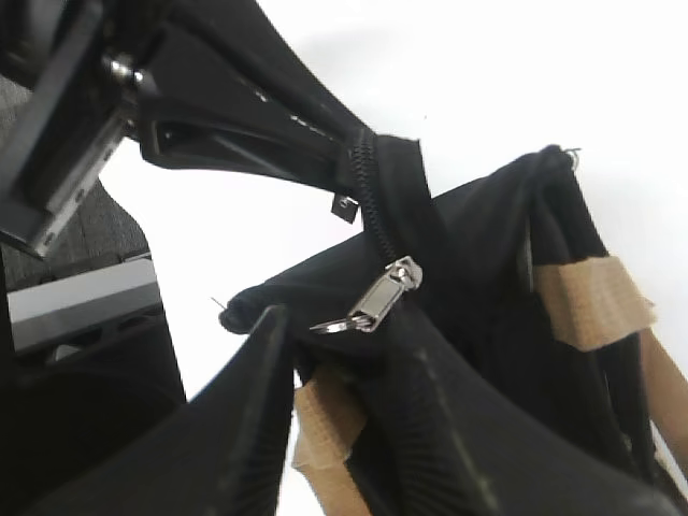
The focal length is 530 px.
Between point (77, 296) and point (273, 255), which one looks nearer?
point (273, 255)

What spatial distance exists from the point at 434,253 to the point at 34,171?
4.74 inches

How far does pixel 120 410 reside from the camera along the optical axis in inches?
24.30

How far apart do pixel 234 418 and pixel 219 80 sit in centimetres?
12.2

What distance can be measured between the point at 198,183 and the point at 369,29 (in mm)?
161

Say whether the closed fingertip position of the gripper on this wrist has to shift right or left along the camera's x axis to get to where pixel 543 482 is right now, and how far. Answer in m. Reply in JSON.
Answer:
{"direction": "right", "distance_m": 0.023}

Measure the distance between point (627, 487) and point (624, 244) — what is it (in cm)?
30.7

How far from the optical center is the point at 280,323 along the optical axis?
106 millimetres

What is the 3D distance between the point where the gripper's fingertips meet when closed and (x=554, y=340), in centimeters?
8.7

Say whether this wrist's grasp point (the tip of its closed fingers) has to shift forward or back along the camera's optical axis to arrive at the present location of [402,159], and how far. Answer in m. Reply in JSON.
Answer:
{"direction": "forward", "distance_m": 0.030}

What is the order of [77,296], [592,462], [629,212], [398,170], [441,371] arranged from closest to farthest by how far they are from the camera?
1. [592,462]
2. [441,371]
3. [398,170]
4. [629,212]
5. [77,296]

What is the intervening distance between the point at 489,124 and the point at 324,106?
20.9 centimetres

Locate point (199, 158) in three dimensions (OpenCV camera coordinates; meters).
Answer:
(-0.053, -0.029, 0.189)

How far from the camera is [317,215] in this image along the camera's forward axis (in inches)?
14.29

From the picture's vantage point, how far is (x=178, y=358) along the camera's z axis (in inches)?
14.70

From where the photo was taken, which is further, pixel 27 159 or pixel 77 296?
pixel 77 296

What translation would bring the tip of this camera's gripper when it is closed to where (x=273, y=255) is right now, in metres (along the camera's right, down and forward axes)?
(-0.050, -0.014, 0.245)

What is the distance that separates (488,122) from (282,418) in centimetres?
28.8

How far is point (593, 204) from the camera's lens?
33.4cm

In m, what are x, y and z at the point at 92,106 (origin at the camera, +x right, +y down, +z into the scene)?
(-0.079, -0.041, 0.166)

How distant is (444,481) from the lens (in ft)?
0.231

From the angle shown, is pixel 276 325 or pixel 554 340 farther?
pixel 554 340

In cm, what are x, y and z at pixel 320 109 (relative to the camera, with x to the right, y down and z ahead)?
(-0.8, -4.1, 16.8)

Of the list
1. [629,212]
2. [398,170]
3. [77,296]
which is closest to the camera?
[398,170]

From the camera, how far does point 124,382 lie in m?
0.630

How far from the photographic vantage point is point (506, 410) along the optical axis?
7.8 cm

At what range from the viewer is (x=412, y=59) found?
358 millimetres
